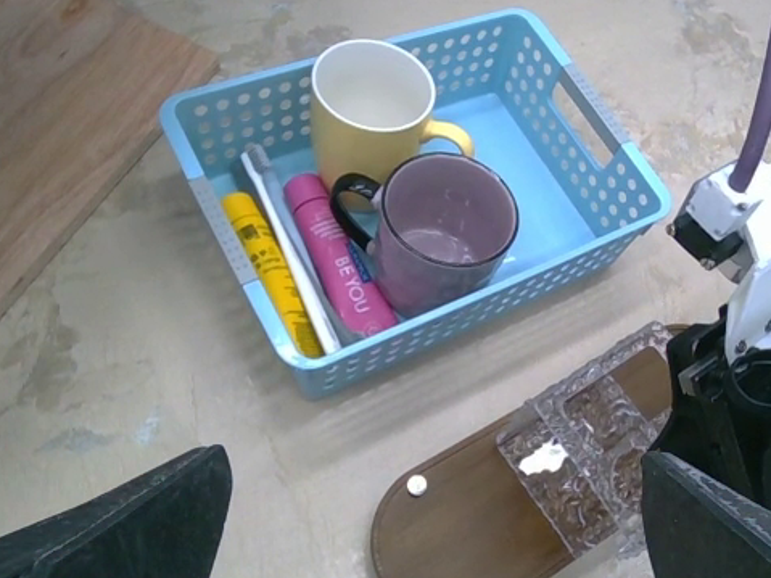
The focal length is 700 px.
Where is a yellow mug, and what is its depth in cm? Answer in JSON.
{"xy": [351, 107], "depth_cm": 47.2}
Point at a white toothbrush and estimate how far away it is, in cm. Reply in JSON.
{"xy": [256, 163], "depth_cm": 49.3}
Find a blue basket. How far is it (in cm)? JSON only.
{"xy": [499, 63], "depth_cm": 57.7}
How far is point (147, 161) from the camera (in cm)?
51.2
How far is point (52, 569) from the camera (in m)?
0.084
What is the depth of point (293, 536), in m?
0.429
